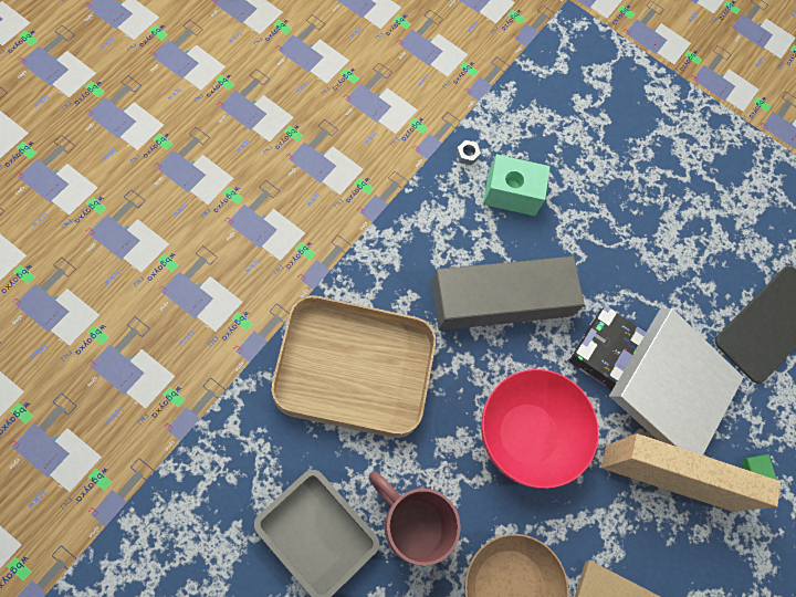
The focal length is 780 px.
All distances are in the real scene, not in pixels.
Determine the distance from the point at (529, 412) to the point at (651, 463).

148 mm

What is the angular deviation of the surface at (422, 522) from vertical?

90 deg

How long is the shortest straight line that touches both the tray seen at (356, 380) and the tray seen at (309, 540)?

54 mm

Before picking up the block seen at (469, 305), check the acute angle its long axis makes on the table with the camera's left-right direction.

8 deg

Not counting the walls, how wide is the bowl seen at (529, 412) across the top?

124 mm

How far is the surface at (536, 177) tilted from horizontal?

0 deg

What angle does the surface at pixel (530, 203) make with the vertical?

0 deg

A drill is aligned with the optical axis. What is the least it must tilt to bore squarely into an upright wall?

71 deg

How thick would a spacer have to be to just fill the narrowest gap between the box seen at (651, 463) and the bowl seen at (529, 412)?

25 mm

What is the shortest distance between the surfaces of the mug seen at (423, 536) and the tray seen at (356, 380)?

46 mm

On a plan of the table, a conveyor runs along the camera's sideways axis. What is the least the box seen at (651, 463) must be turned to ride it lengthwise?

17 deg

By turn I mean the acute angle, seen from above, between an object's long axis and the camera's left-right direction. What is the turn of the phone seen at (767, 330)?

43 deg

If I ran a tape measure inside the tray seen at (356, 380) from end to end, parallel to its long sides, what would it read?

162 mm

